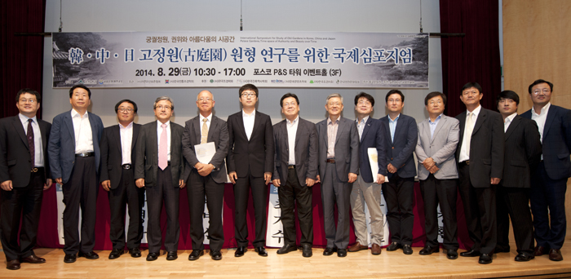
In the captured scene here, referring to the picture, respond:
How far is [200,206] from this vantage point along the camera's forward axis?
297 cm

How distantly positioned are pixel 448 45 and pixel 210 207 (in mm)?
4304

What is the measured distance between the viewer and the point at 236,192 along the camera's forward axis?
3.04 metres

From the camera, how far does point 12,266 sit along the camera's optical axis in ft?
9.05

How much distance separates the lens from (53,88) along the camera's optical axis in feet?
15.4

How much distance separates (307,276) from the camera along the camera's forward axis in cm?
250

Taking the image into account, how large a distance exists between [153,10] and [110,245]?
3.61m

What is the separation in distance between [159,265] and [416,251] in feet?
7.97

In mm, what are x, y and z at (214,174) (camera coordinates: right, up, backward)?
(-662, -322, -2961)

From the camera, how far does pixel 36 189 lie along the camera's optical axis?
9.50 ft

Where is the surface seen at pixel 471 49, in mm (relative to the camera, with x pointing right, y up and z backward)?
(2812, 1366, -4836)

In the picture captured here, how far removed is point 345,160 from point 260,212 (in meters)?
0.94

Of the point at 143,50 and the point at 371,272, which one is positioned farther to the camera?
the point at 143,50

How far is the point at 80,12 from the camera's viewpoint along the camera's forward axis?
16.6 feet

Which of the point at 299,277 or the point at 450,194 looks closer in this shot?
the point at 299,277

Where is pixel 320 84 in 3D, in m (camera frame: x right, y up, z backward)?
(0.49, 0.77, -4.47)

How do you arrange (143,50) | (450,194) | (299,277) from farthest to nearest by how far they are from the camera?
1. (143,50)
2. (450,194)
3. (299,277)

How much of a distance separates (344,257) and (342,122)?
127 centimetres

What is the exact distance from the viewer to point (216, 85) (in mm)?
4426

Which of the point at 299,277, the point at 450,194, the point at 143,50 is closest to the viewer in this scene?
the point at 299,277

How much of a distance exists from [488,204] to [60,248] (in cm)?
425

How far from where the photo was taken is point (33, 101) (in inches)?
115
